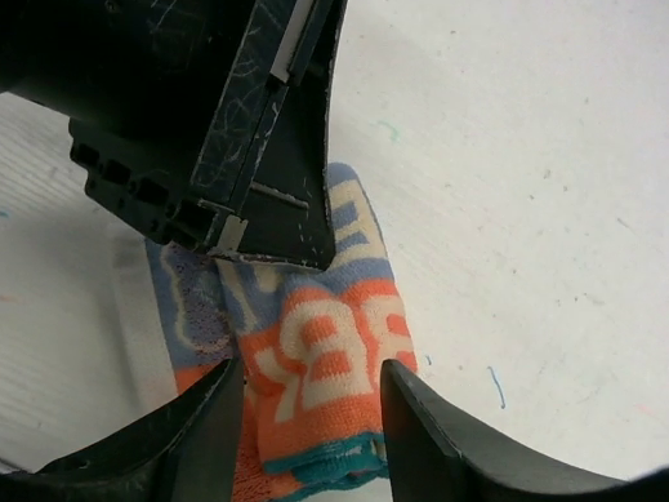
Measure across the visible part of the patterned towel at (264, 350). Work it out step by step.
Actual span ≈ 11.6 cm
Endpoints: (139, 390), (402, 307)
Apparent span = sqrt((402 - 139)^2 + (390 - 307)^2) = 276 px
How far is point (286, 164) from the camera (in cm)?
16.8
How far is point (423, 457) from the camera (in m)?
0.093
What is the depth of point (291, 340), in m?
0.190
